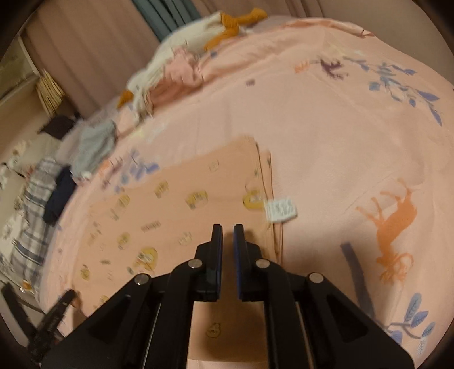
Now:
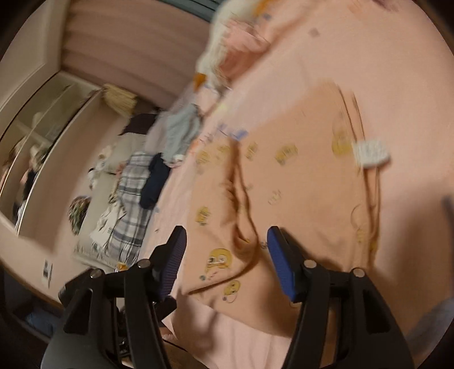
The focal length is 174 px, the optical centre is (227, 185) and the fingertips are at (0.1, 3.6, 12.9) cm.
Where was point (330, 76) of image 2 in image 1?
[251, 128]
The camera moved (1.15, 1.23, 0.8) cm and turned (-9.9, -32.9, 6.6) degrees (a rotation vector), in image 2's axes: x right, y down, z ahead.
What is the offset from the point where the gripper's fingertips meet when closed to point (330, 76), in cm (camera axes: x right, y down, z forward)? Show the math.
In image 1: (251, 128)
Lens distortion: too large to triangulate
Estimated depth ≈ 15.6 cm
Right of the camera ≈ 12.9 cm
Down from the camera ≈ -13.6 cm
Offset = (right, down, depth) - fingertips = (12.9, -13.6, 15.6) - (0.1, 3.6, 12.9) = (12.8, -17.2, 2.7) cm
Between the fingers? no
